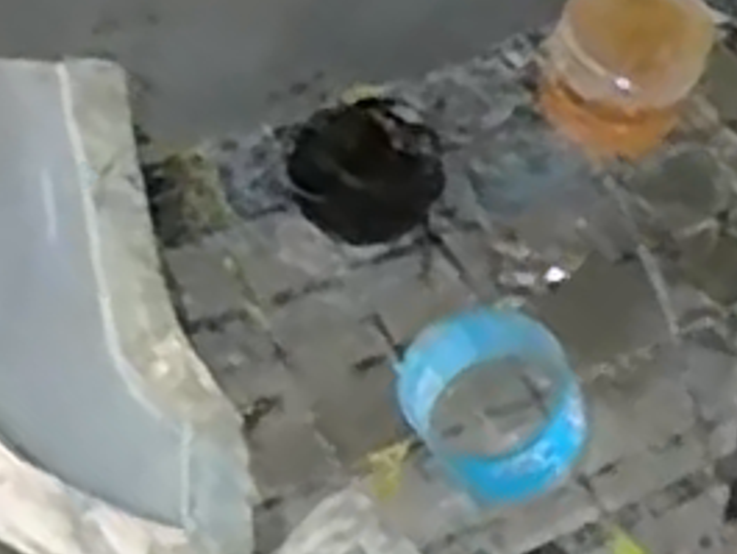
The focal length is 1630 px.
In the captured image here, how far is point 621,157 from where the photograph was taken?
974mm

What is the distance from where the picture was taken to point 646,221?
3.171 ft

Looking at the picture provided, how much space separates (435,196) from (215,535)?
0.755 feet

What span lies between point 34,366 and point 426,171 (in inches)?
9.20

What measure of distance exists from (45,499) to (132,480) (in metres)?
0.046

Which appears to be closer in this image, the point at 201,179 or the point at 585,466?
the point at 585,466

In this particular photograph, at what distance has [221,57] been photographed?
235.0 cm

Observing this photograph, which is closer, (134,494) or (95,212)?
(134,494)

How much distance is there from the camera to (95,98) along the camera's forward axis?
0.964 meters

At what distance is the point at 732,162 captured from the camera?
38.67 inches

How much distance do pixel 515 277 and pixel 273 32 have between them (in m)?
1.498

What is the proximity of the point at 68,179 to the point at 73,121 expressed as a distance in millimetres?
36

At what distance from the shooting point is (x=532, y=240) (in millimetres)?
908

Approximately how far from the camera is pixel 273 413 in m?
0.887

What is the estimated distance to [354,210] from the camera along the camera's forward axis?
2.980 ft

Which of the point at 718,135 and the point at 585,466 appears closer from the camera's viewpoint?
the point at 585,466

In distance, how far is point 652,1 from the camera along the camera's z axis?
92.6 centimetres

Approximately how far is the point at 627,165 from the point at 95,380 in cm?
34.3

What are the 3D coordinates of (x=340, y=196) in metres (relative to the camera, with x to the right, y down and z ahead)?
(-0.015, -0.045, 0.906)

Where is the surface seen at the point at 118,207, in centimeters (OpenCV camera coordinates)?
(-14.0, -3.9, 92.8)

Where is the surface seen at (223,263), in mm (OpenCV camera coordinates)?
(-82, -8, 941)
